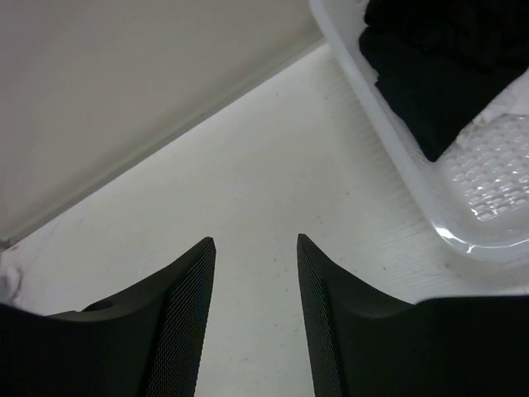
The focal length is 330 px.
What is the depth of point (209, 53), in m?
0.476
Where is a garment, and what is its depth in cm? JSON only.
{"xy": [430, 75], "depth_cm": 32.9}
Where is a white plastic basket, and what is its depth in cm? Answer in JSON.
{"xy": [417, 175], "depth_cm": 25.1}
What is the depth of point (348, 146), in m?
0.410
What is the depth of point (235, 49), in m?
0.480
